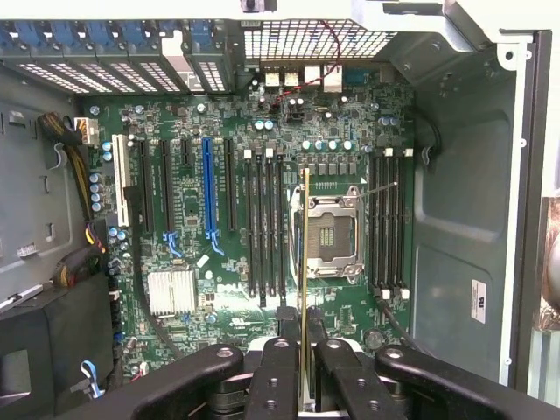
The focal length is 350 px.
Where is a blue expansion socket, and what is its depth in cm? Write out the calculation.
Pixel: (211, 205)
Edge pixels: (204, 137), (215, 251)
Size in pixels = √((215 - 204)² + (251 - 137)²) = 115 px
True size ≈ 11.1 cm
Depth = focal length × true size / size in pixels = 350 × 11.1 / 115 = 33.8 cm
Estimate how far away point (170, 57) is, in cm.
23.2
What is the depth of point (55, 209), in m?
0.293
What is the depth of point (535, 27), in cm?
19.7
